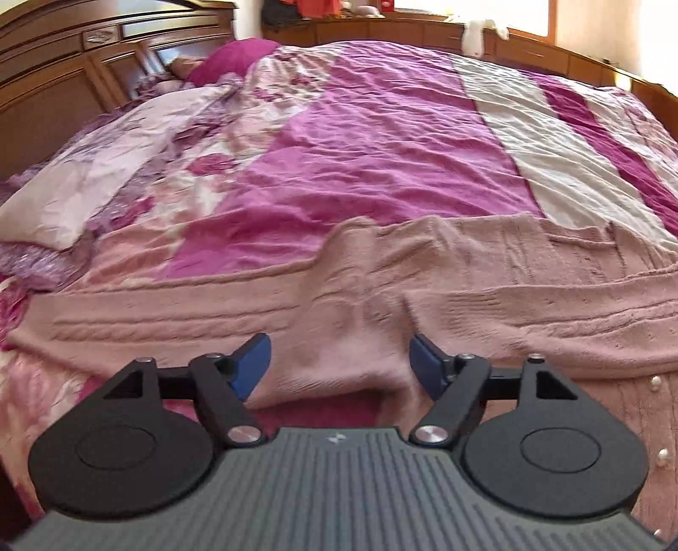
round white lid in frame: nope
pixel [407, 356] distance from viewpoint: 0.200 meters
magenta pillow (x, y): [233, 59]
